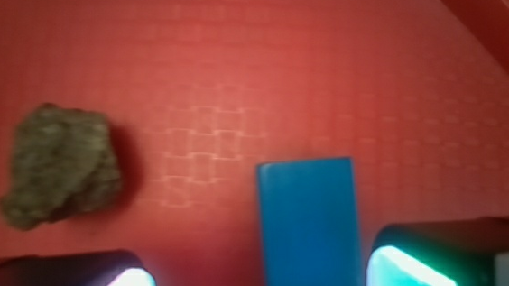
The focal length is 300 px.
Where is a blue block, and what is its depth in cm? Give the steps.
Pixel: (310, 240)
Opposite edges: (265, 267), (360, 258)
Span in the image = √((360 - 265)² + (267 - 258)²) = 95 px
Real span ≈ 2.7 cm
Depth = focal length · real span / span in the image = 300 · 2.7 / 95 = 8.5 cm
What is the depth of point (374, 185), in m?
0.103
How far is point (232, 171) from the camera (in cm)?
10.3
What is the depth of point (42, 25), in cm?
10.4
